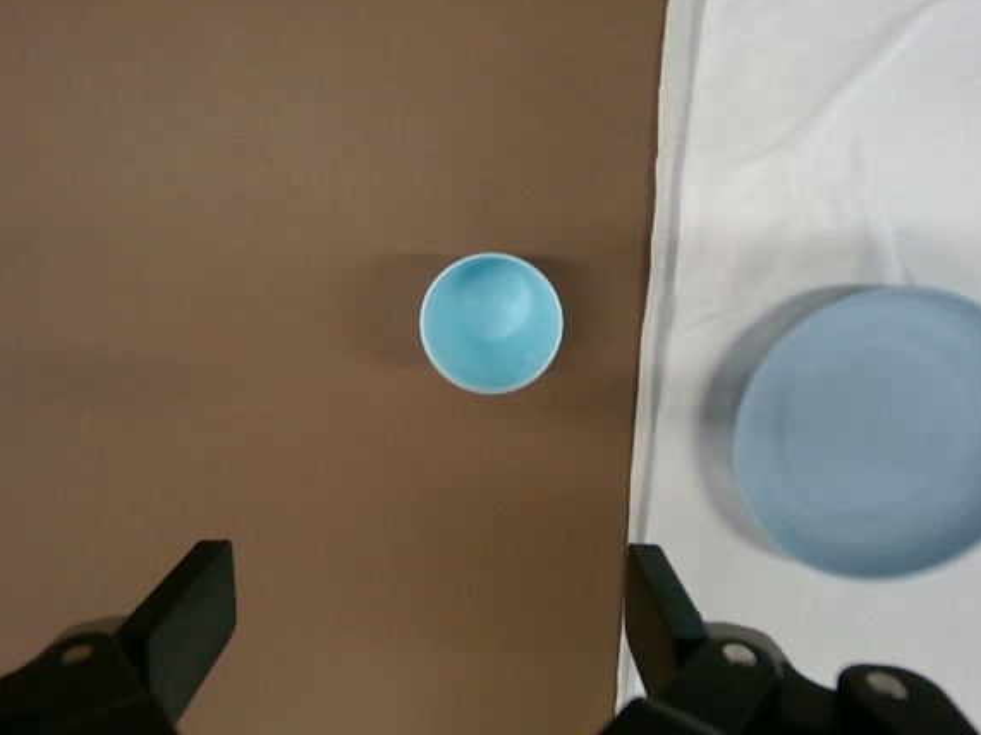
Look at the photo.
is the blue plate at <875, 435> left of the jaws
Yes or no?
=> No.
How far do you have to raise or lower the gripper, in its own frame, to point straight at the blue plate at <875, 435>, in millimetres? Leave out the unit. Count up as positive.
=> -32
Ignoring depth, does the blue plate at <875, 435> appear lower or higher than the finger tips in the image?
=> Higher.
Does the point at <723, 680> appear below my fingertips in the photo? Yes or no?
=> Yes.
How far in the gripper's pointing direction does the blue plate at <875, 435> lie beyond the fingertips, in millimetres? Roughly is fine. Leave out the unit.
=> 276
